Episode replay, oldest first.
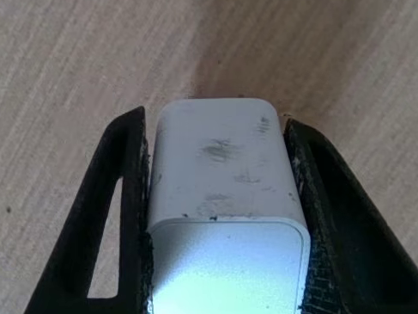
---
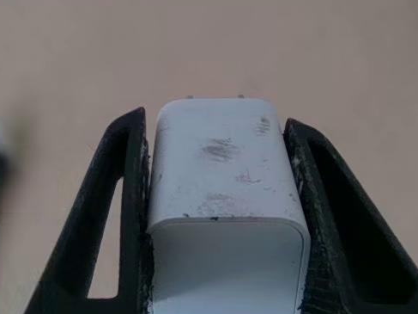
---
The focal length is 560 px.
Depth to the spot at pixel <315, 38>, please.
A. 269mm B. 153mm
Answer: A.
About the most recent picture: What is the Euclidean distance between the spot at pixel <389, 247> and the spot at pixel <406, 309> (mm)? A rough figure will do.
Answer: 14mm
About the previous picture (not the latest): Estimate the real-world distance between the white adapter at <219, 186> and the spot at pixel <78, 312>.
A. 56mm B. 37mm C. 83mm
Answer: B.
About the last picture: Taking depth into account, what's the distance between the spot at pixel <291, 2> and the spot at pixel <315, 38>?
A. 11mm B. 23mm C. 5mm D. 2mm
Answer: B.
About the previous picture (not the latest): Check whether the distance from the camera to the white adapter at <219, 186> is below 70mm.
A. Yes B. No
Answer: B.
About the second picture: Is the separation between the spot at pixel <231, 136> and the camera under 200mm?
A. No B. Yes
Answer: B.
